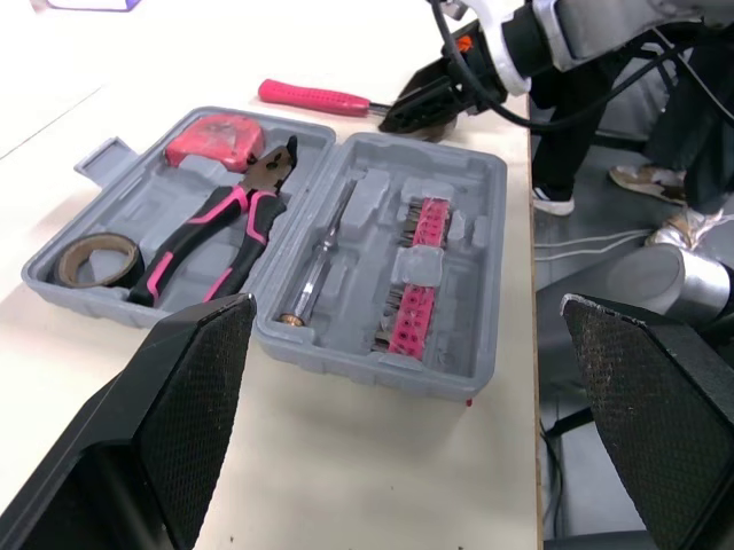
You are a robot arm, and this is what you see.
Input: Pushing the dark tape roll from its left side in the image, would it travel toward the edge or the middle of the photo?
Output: the middle
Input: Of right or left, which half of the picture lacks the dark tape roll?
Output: right
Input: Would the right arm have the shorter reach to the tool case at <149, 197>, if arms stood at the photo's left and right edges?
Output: no
